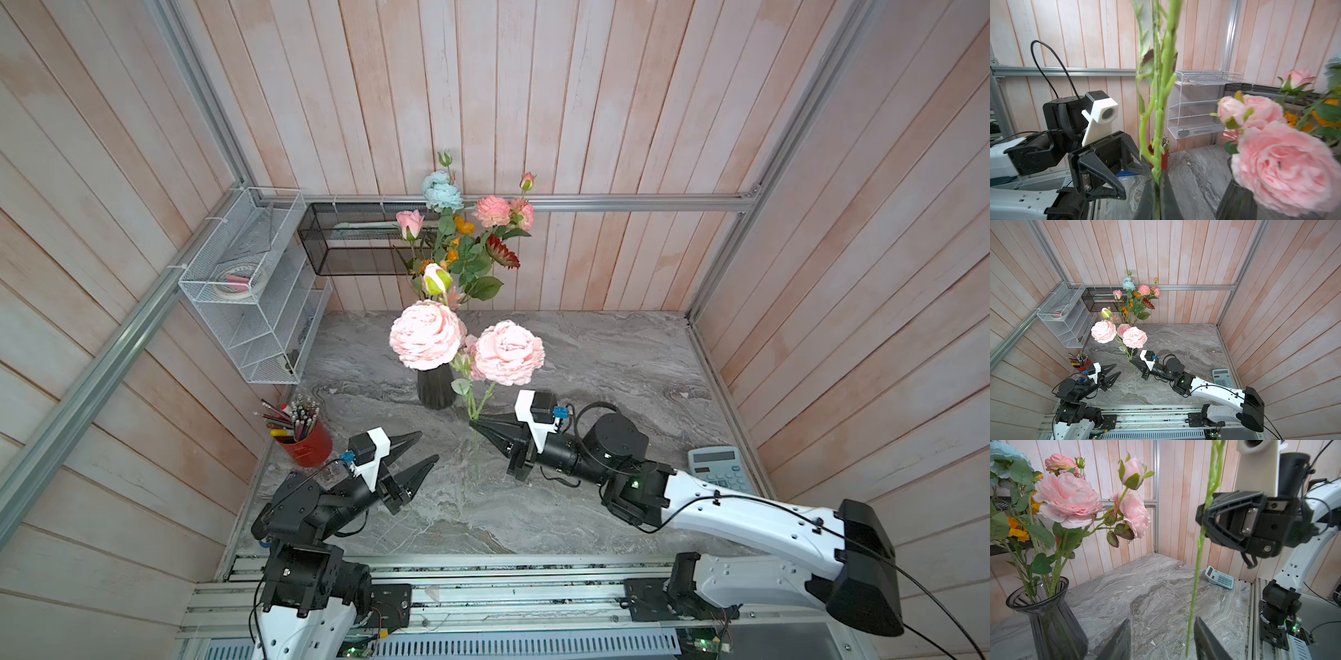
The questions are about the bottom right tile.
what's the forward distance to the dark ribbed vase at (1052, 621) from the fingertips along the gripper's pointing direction About 11.0cm along the axis.
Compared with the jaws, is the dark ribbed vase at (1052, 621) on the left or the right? Left, judging by the image.
